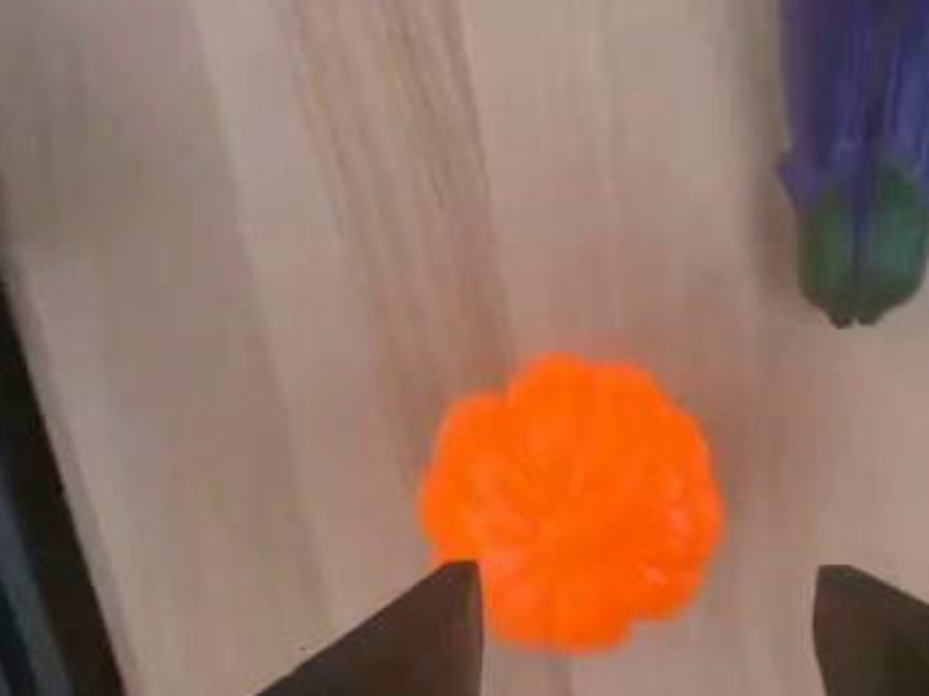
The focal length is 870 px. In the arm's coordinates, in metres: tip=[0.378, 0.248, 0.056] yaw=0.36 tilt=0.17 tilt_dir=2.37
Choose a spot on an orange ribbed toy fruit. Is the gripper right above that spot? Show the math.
Orange ribbed toy fruit: pixel (571, 496)
Spot straight below the gripper: (660, 546)
Offset right in the picture ~ -0.014 m
Offset up in the picture ~ 0.008 m
Picture right, in the arm's axes = (cos(yaw), sin(yaw)) = (cos(0.36), sin(0.36)) = (0.936, 0.352)
Picture up, in the arm's axes = (-sin(yaw), cos(yaw)) = (-0.352, 0.936)
Move = offset right * picture right + offset up * picture up = -0.014 * (0.936, 0.352) + 0.008 * (-0.352, 0.936) = (-0.016, 0.003) m
Target = tip + move = (0.378, 0.248) + (-0.016, 0.003) = (0.362, 0.251) m
Length of the move = sqrt((-0.016)**2 + 0.003**2) = 0.016 m
Lined up (within 0.02 m)? 0.016 < 0.02, so yes
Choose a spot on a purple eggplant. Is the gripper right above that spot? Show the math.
Purple eggplant: pixel (890, 121)
Spot straight below the gripper: (660, 546)
Offset right in the picture ~ 0.032 m
Offset up in the picture ~ 0.064 m
Picture right, in the arm's axes = (cos(yaw), sin(yaw)) = (cos(0.36), sin(0.36)) = (0.936, 0.352)
Picture up, in the arm's axes = (-sin(yaw), cos(yaw)) = (-0.352, 0.936)
Move = offset right * picture right + offset up * picture up = 0.032 * (0.936, 0.352) + 0.064 * (-0.352, 0.936) = (0.007, 0.071) m
Target = tip + move = (0.378, 0.248) + (0.007, 0.071) = (0.385, 0.319) m
Length of the move = sqrt(0.007**2 + 0.071**2) = 0.071 m
Lined up (within 0.02 m)? 0.071 >= 0.02, so no
